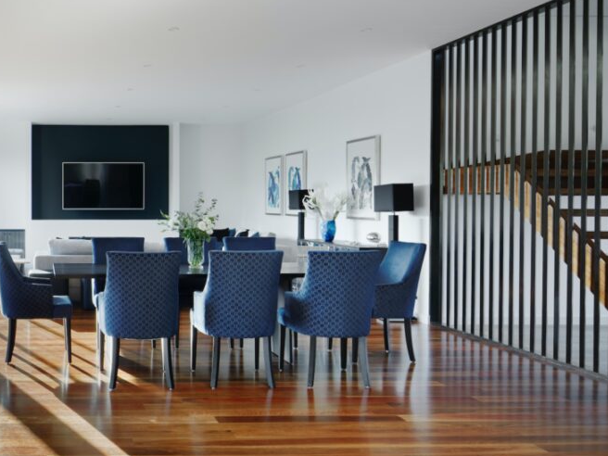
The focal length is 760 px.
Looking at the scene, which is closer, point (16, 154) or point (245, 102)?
point (245, 102)

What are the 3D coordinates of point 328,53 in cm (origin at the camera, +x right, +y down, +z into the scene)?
(24, -169, 738)

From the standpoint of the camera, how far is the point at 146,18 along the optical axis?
5869mm

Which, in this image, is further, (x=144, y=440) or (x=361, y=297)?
(x=361, y=297)

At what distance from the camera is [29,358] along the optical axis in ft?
18.0

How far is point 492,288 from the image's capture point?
6282 mm

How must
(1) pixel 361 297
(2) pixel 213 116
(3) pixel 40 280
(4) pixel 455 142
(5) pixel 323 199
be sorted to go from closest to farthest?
(1) pixel 361 297 < (3) pixel 40 280 < (4) pixel 455 142 < (5) pixel 323 199 < (2) pixel 213 116

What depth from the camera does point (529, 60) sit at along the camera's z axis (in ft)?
20.7

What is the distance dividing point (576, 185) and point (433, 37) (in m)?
1.82

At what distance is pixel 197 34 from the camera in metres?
6.46

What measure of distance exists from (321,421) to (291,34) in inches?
145

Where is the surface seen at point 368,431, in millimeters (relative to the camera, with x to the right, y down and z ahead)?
(317, 1002, 3781)

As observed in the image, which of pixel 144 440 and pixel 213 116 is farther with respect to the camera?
pixel 213 116

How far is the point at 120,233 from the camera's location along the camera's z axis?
13.9m

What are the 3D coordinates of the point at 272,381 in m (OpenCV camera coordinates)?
(-0.19, 0.93, 4.65)

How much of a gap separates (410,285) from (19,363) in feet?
9.25

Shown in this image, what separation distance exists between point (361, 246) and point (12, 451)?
186 inches

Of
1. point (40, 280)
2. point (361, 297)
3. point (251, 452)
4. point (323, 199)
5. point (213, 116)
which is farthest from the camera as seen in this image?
point (213, 116)

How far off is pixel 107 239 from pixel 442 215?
10.1 ft

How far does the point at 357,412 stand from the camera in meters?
4.13

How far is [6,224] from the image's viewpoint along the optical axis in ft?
43.5

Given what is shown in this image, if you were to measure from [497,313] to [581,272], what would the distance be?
6.87 ft

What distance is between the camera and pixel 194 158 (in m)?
13.9
